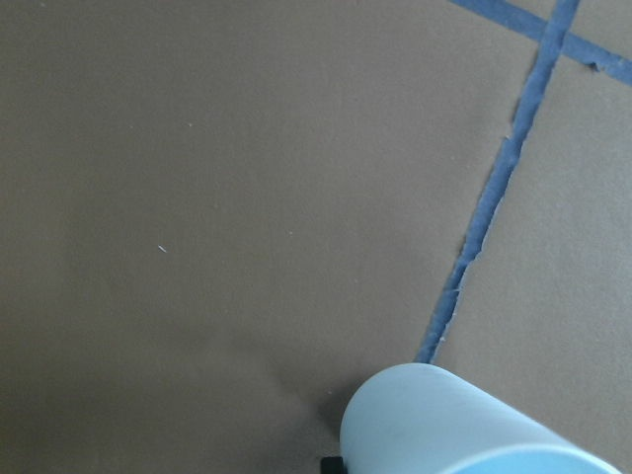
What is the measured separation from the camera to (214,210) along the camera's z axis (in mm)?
188

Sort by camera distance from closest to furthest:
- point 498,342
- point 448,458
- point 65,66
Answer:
point 448,458 < point 65,66 < point 498,342

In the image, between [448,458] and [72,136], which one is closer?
[448,458]

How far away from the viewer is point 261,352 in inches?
7.59

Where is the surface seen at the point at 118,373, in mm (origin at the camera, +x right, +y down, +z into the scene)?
(-81, 55, 189)

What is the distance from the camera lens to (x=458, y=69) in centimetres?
19.3

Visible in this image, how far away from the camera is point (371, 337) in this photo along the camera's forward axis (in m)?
0.196

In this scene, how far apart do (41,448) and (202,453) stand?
0.066 meters

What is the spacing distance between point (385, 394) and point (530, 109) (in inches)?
5.25

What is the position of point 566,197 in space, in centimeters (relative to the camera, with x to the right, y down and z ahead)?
(10.9, -1.9, 19.9)

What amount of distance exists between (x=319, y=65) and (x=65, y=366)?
0.528ft

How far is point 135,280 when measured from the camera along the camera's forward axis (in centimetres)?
18.7

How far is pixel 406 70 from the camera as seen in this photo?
191mm

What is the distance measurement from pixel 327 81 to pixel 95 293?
0.421ft

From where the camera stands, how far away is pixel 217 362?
191mm

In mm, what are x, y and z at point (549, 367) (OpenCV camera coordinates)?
(103, 57, 203)

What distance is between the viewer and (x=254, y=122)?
187 mm

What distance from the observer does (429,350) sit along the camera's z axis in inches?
7.81

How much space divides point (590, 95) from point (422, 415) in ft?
0.511

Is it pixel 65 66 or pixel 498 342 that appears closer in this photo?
pixel 65 66

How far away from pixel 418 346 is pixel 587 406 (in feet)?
0.274

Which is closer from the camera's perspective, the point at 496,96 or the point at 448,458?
the point at 448,458

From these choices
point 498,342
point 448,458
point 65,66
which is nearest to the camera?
point 448,458
